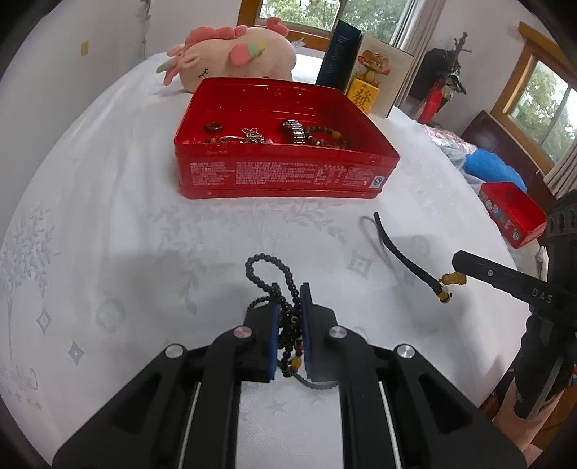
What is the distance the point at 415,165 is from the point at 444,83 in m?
2.345

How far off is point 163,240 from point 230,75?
39.4cm

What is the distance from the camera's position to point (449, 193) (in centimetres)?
35.1

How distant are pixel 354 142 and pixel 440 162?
0.292 meters

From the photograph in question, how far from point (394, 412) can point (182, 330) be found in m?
0.154

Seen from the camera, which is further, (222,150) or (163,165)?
(163,165)

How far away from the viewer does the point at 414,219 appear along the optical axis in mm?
274

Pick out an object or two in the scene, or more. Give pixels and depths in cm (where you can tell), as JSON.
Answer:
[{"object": "open red tin box", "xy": [281, 173], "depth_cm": 21.6}, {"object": "pink plush toy", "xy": [231, 58], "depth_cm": 31.6}, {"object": "black bead necklace", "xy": [269, 265]}, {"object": "cord", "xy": [407, 262]}]

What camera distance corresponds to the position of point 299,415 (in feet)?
0.418

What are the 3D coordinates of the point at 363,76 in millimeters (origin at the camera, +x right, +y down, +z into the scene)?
(175, -380, 401)

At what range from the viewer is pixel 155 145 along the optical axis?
25.9 centimetres

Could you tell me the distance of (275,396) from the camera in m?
0.134

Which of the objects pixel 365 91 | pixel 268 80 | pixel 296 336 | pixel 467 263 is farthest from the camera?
pixel 365 91

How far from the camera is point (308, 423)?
0.406 feet

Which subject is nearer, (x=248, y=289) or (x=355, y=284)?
(x=248, y=289)

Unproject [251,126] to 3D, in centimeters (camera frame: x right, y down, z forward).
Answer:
(-6.1, -18.0, 32.4)

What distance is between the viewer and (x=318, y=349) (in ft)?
0.239

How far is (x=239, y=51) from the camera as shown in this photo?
312 mm
